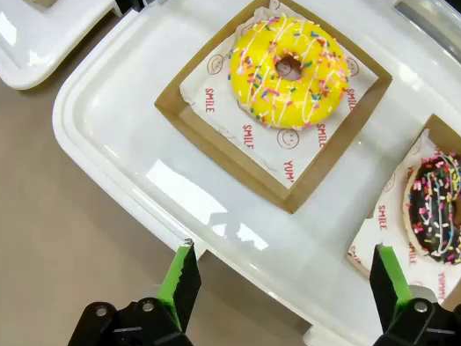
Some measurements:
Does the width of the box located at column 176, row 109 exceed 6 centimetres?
Yes
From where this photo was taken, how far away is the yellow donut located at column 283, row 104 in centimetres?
About 23.0 centimetres
